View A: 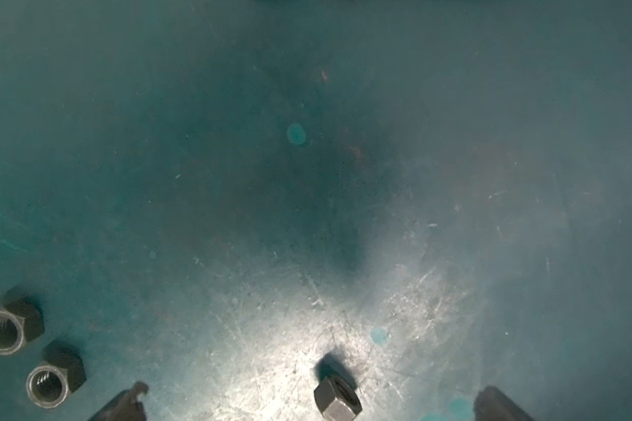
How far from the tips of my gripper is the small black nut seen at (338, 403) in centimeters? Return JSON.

{"answer_cm": 6.8}

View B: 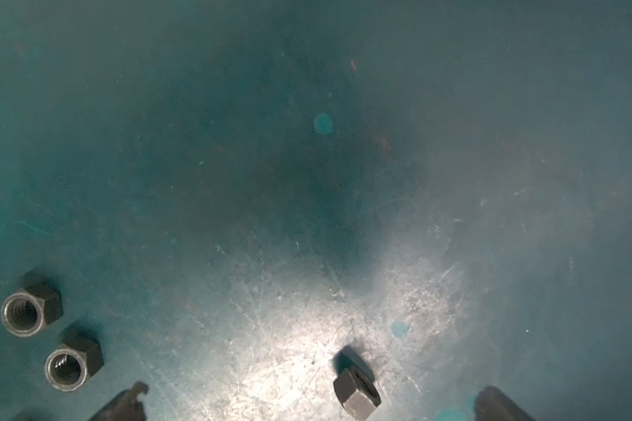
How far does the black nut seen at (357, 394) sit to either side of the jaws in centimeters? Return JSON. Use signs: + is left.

{"left_cm": -2.3}

